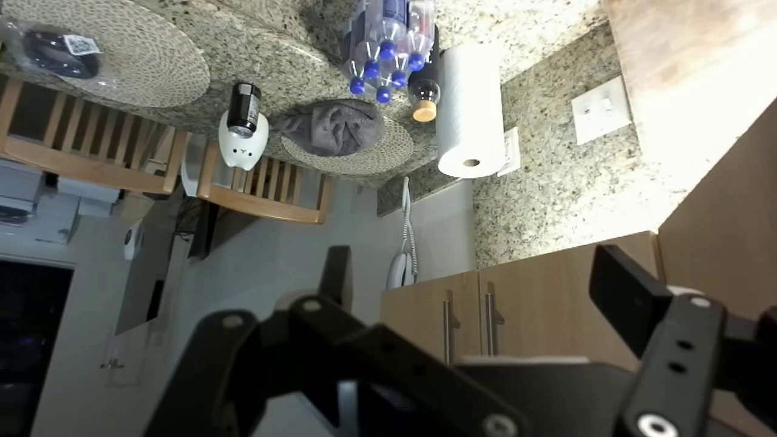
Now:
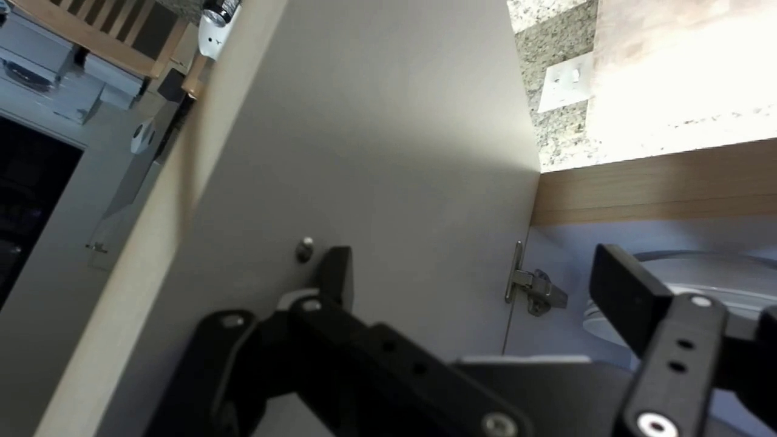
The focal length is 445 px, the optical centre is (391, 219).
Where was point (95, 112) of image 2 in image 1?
[76, 228]
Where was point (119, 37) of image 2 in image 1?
[124, 164]
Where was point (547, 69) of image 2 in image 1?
[572, 101]
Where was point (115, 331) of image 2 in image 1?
out of view
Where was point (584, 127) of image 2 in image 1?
[635, 151]
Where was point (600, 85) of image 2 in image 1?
[643, 111]
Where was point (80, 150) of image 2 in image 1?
[69, 270]
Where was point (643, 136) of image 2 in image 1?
[708, 152]
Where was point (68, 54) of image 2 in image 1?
[40, 180]
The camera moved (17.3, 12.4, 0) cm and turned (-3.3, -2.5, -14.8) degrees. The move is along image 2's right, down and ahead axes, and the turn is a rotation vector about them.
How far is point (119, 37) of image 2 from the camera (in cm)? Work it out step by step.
In image 1: (124, 164)
Lens distortion: small
With the camera's turn undone = (124, 164) rotated by (3.3, 2.5, 14.8) degrees = (172, 76)
Disparity in x = 172 - 119 = 53 px
Pixels from centre = 172 - 391 = -219 px
Depth = (focal length × move right - pixels from centre × move ahead) / disparity = (445 × 17.3 - (-219) × 0) / 53 = (7698.5 - 0) / 53 = 7698.5 / 53 = 145.3 cm
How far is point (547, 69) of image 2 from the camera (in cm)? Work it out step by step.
In image 1: (572, 101)
Lens distortion: small
With the camera's turn undone = (572, 101) rotated by (3.3, 2.5, 14.8) degrees = (626, 126)
Disparity in x = 626 - 547 = 79 px
Pixels from centre = 626 - 391 = 235 px
Depth = (focal length × move right - pixels from centre × move ahead) / disparity = (445 × 17.3 - 235 × 0) / 79 = (7698.5 - 0) / 79 = 7698.5 / 79 = 97.4 cm
